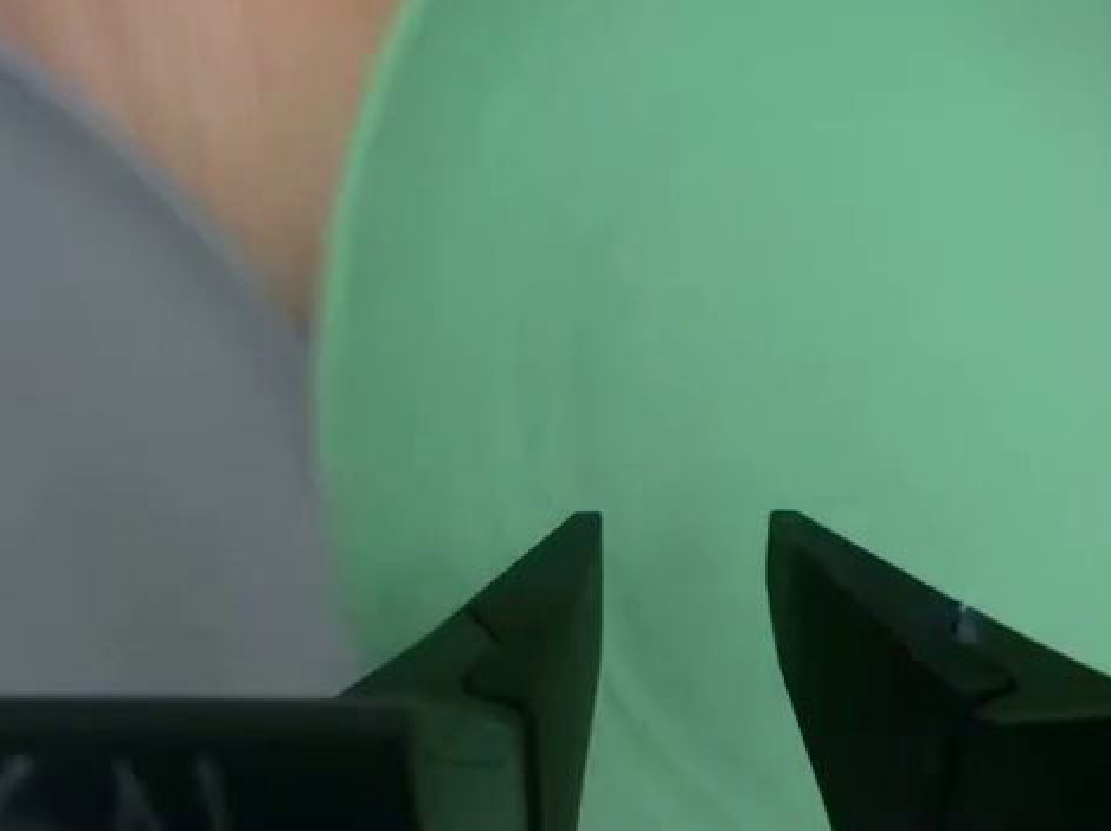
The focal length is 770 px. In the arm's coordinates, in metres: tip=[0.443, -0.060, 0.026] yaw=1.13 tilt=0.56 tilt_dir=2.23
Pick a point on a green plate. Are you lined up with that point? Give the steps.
Green plate: pixel (870, 252)
Spot straight below the gripper: (623, 535)
Gap right in the picture ~ 0.047 m
Gap up in the picture ~ 0.054 m
Picture right, in the arm's axes = (cos(yaw), sin(yaw)) = (cos(1.13), sin(1.13)) = (0.427, 0.904)
Picture up, in the arm's axes = (-sin(yaw), cos(yaw)) = (-0.904, 0.427)
Move = gap right * picture right + gap up * picture up = 0.047 * (0.427, 0.904) + 0.054 * (-0.904, 0.427) = (-0.029, 0.066) m
Goal = tip + move = (0.443, -0.060) + (-0.029, 0.066) = (0.414, 0.006) m
Distance to move = sqrt((-0.029)**2 + 0.066**2) = 0.072 m
Lined up (within 0.02 m)? 0.072 >= 0.02, so no
